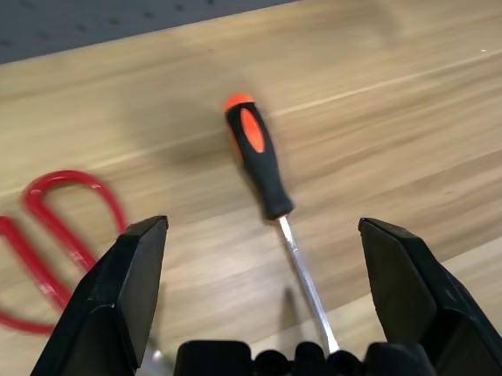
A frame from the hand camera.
I'm curious how wide the orange-and-black screwdriver handle at pixel x=253, y=139 is. Report lengths in cm. A rough figure will do. Leave out the unit.

2

Could you tell me how long the orange-and-black screwdriver handle at pixel x=253, y=139 is in the real world, in cm? A rough figure will do. Leave out the unit.

9

From the camera, how far is the orange-and-black screwdriver handle at pixel x=253, y=139, in cm? A rough figure will do. Leave out the unit.

22

I'd like to know the distance between the red-handled scissors at pixel x=0, y=225 and the orange-and-black screwdriver handle at pixel x=253, y=139. Report lengths in cm. A rough figure will do. Leave out the unit.

16

